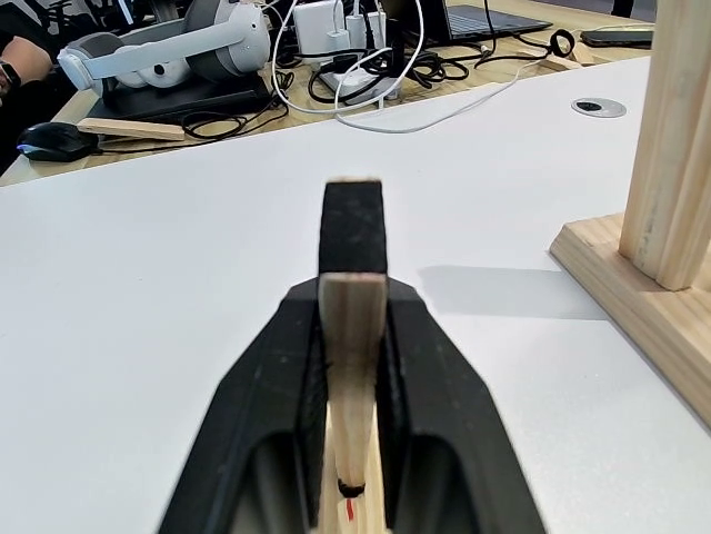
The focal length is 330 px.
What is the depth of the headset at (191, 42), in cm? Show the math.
Real size ≈ 30.6 cm
Edges: (58, 58), (267, 34)
Size in the image = √((267 - 58)² + (58 - 34)²) = 210 px
Depth = focal length × real size / size in the image = 330 × 30.6 / 210 = 48.1 cm
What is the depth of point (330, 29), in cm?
51.4
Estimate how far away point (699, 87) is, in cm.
13.1
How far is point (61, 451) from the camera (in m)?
0.178
